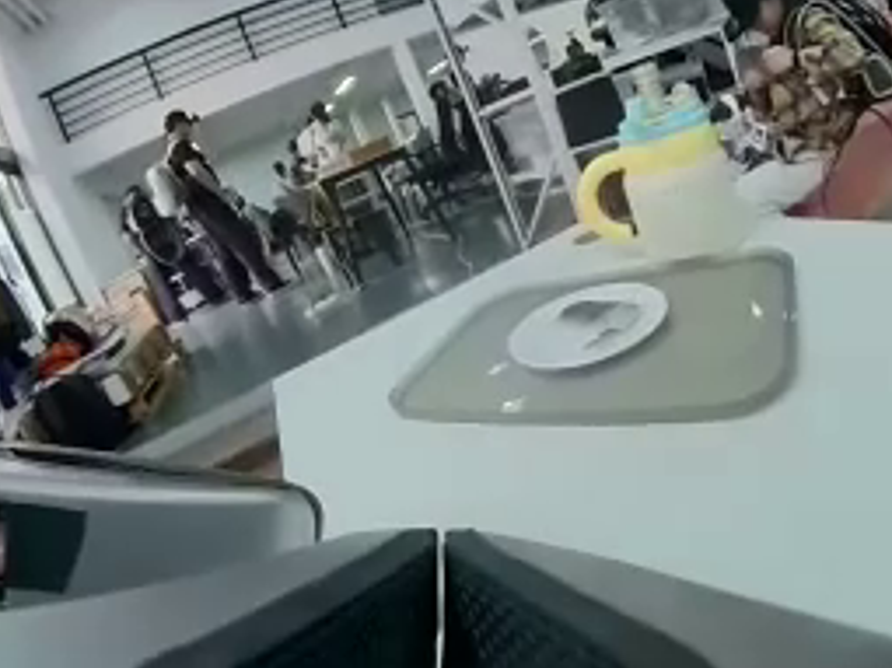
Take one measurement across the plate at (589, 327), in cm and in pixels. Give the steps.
Real size ≈ 15.2 cm
Edges: (508, 351), (666, 306)
Apparent size = √((666 − 508)² + (351 − 306)²) = 164 px
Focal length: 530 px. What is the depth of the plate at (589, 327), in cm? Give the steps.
Distance from the camera = focal length × real size ÷ apparent size = 530 × 15.2 ÷ 164 = 49.1 cm
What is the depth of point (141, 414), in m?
2.328
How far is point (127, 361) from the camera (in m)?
2.427
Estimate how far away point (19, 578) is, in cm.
8.5
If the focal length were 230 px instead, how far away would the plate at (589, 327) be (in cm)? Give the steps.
Distance from the camera = focal length × real size ÷ apparent size = 230 × 15.2 ÷ 164 = 21.3 cm
